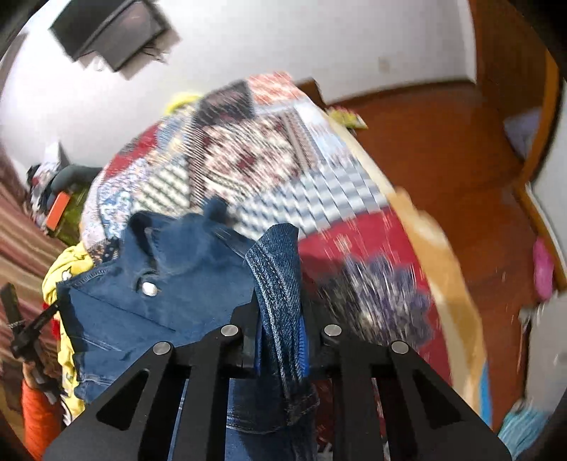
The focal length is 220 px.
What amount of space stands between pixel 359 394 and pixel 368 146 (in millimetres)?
1189

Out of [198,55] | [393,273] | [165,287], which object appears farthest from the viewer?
[198,55]

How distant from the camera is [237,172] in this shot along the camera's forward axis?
376 millimetres

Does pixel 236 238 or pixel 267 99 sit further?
pixel 267 99

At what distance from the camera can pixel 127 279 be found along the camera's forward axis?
11.05 inches

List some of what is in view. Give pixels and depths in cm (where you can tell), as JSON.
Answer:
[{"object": "wooden floor", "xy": [461, 149]}, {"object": "pale snap button", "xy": [150, 288], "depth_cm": 25.3}]

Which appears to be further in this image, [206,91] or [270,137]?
[206,91]

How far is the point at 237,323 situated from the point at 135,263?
26.1 centimetres

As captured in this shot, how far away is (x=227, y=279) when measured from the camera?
0.739 feet

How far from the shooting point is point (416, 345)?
0.136 meters

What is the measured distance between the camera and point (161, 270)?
0.259 metres

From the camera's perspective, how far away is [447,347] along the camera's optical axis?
0.419 feet

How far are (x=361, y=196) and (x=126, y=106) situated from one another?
158.1 centimetres

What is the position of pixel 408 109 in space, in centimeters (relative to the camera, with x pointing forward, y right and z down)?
(104.7, 86.3, -82.4)

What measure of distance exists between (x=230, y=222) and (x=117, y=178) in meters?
0.501

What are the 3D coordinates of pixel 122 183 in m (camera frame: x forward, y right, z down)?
(0.518, -0.455, -0.156)

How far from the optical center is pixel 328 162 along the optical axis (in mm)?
299

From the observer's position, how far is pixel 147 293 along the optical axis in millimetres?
253
